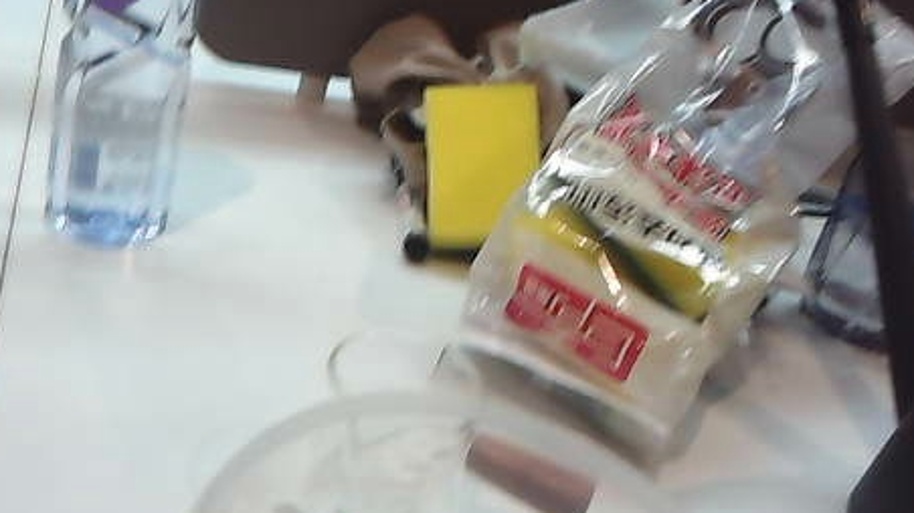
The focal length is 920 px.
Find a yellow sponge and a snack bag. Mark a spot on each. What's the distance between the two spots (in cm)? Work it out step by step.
Yellow sponge: at (482, 126), depth ≈ 55.1 cm
Snack bag: at (625, 267), depth ≈ 42.8 cm
Gap across the image ≈ 9.3 cm
Depth gap = 55.1 - 42.8 = 12.3 cm
Distance = √(gap across the image² + depth gap²) = √(9.3² + 12.3²) = 15.4 cm
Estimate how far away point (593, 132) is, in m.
0.471
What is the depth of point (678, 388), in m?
0.393
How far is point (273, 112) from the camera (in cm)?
69.6
